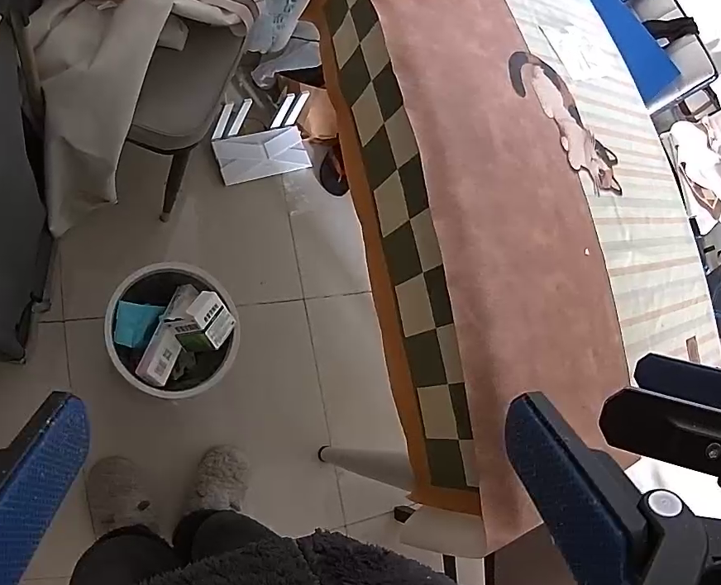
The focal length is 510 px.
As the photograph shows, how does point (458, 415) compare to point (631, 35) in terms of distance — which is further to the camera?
point (631, 35)

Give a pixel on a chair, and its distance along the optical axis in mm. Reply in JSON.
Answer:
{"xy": [175, 101], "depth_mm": 779}

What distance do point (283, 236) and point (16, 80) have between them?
2.587 ft

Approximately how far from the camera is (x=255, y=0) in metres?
0.797

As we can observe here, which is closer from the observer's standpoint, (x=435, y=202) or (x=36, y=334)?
(x=435, y=202)

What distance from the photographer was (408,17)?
0.664 meters

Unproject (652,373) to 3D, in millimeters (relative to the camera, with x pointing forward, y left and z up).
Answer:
(221, -147, -43)

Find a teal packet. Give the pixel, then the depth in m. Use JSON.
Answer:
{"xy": [136, 321], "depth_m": 0.841}

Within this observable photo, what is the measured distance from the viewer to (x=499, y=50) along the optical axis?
74.5 centimetres

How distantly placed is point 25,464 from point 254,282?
115.0 cm

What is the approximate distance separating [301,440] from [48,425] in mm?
1130

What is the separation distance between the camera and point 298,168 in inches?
52.02

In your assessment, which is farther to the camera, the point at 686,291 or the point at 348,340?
the point at 348,340

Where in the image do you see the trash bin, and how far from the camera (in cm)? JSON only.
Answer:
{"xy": [127, 363], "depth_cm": 83.2}

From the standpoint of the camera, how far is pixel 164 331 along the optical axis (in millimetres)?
856

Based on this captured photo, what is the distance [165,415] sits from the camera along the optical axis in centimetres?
104.2

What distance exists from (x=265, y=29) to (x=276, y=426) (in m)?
0.887

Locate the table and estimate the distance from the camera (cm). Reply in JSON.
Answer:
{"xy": [506, 216], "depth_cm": 64.1}

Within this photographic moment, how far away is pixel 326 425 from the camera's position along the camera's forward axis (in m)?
1.202

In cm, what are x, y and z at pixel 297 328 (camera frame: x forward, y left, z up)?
(122.9, 15.3, -8.8)

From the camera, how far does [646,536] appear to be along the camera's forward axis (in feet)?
0.234
